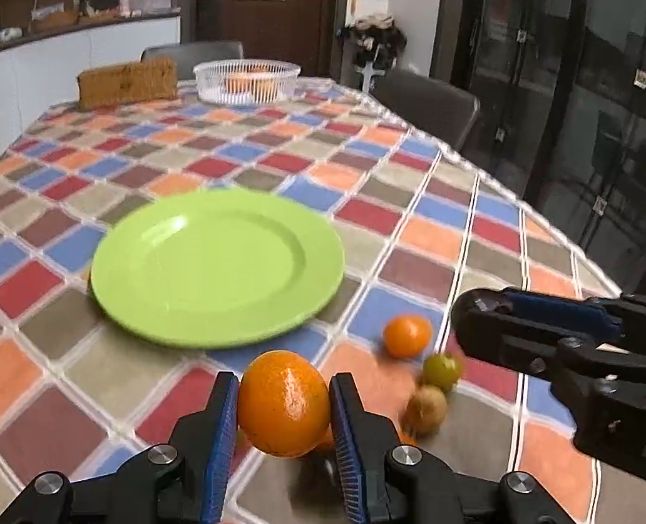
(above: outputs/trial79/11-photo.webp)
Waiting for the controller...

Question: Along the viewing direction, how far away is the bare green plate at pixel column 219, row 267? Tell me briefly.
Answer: The depth is 0.324 m.

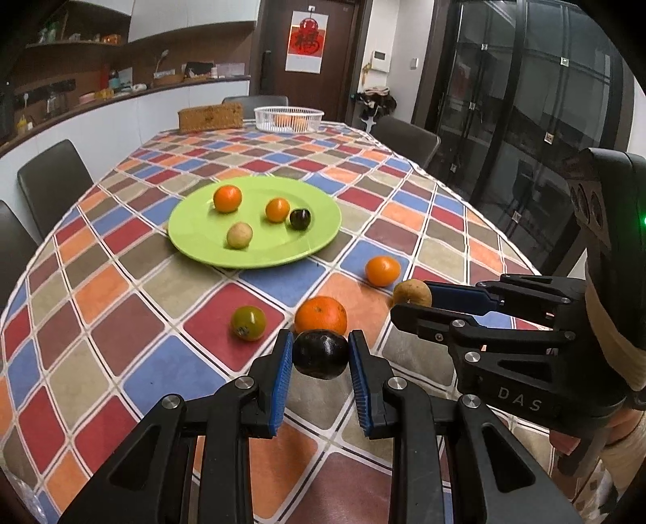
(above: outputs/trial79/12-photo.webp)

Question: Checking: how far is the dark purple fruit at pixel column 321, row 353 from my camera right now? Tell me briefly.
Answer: About 0.108 m from the camera.

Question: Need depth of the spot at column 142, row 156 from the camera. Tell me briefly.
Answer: Depth: 0.529 m.

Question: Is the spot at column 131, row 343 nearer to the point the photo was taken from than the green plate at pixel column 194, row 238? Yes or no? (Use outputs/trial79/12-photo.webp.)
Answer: Yes.

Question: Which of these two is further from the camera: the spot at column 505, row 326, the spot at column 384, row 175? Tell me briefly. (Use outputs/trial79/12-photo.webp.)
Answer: That's the spot at column 384, row 175.

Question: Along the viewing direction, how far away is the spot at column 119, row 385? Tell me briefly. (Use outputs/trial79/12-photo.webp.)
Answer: 0.132 m, roughly.

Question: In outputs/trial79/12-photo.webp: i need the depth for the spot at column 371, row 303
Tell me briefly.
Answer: It's roughly 0.231 m from the lens.

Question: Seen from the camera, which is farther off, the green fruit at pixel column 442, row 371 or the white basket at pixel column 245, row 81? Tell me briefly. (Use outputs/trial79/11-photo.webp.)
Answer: The white basket is further.

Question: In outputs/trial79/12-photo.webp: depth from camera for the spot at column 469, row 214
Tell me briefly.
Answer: Its depth is about 0.437 m.

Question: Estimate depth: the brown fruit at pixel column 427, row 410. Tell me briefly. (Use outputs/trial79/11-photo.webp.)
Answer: The brown fruit at pixel column 427, row 410 sits about 0.214 m away.

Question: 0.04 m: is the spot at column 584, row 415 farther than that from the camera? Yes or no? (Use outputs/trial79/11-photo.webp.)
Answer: Yes.

